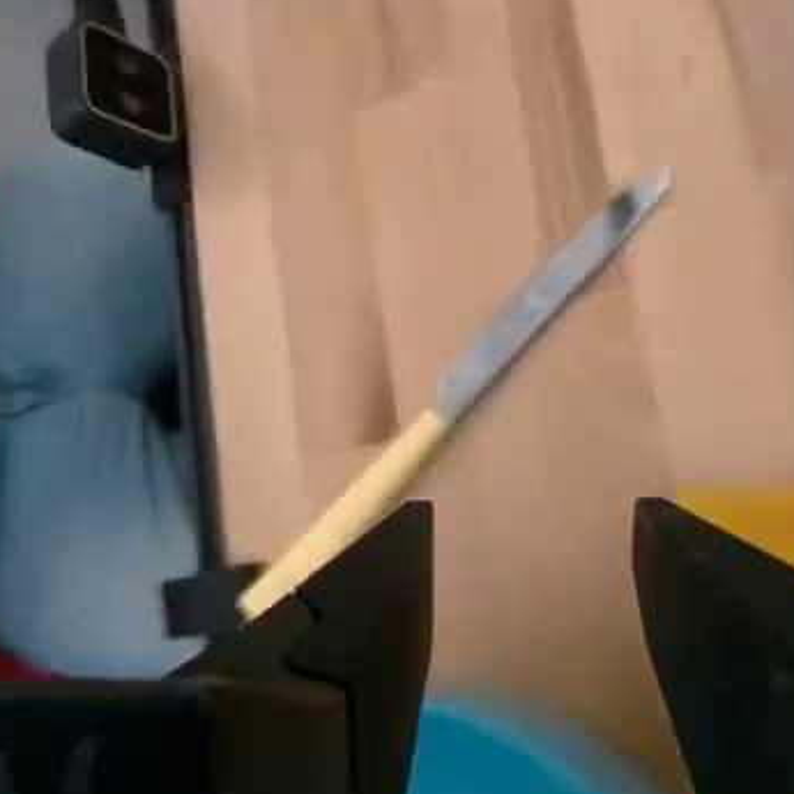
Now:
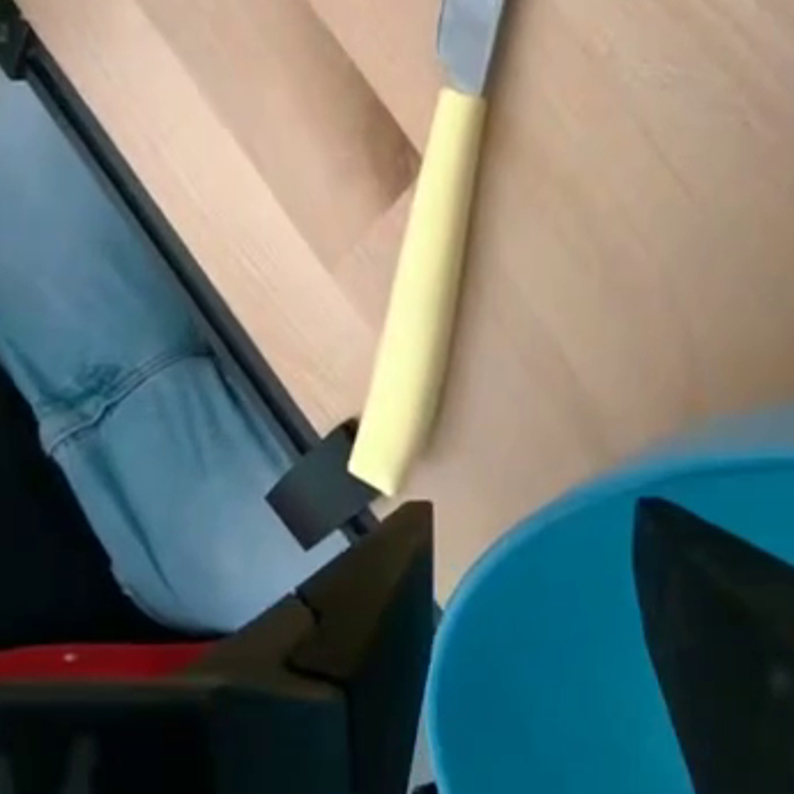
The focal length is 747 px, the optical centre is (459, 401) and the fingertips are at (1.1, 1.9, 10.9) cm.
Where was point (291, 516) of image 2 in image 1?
[174, 608]
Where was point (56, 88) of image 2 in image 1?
[181, 229]
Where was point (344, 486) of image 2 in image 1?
[224, 609]
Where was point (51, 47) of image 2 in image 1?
[197, 209]
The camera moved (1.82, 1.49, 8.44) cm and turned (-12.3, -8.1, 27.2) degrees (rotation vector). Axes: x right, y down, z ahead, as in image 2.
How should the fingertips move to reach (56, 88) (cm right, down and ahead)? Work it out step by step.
Match in image 1: (181, 229)
Lens distortion: small
Corrected for the turn = (181, 229) rotated by (12.3, 8.1, -27.2) degrees = (197, 196)
Parallax in x = 197 − 56 = 141 px
Pixels from centre = 197 − 459 = -262 px
Depth = (focal length × move right − pixels from centre × move ahead) ÷ parallax = (747 × 1.82 − (-262) × 8.44) ÷ 141 = (1359.54 − (-2211.28)) ÷ 141 = 3570.82 ÷ 141 = 25.3 cm
Right of the camera ≈ -13.8 cm
Down from the camera ≈ -10.7 cm
Offset = (right, down, depth) − fingertips = (-13.8, -10.7, 25.3) − (1.1, 1.9, 10.9) = (-14.9, -12.6, 14.4) cm
Between the fingers? no
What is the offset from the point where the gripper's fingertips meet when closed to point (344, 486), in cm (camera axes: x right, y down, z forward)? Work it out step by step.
Match in image 1: (224, 609)
Lens distortion: small
Corrected for the turn = (224, 609) rotated by (12.3, 8.1, -27.2) degrees = (416, 500)
Parallax in x = 416 − 344 = 72 px
Pixels from centre = 416 − 459 = -43 px
Depth = (focal length × move right − pixels from centre × move ahead) ÷ parallax = (747 × 1.82 − (-43) × 8.44) ÷ 72 = (1359.54 − (-362.92)) ÷ 72 = 1722.46 ÷ 72 = 23.9 cm
Right of the camera = (x − centre x) × depth ÷ focal length = (344 − 459) × 23.9 ÷ 747 = -3.7 cm
Down from the camera = (y − centre y) × depth ÷ focal length = (486 − 401) × 23.9 ÷ 747 = 2.7 cm
Offset = (right, down, depth) − fingertips = (-3.7, 2.7, 23.9) − (1.1, 1.9, 10.9) = (-4.8, 0.8, 13.0) cm
Between the fingers? no
